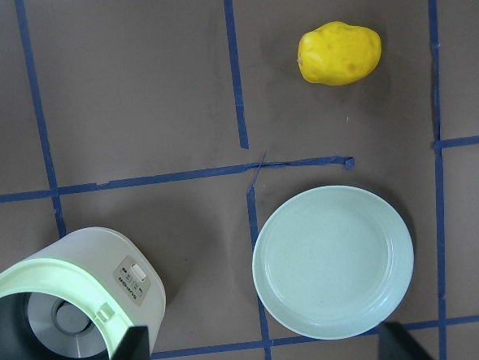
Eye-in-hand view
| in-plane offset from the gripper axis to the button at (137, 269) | left: 11.8 cm, down: 4.5 cm |
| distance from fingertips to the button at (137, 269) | 27.9 cm |
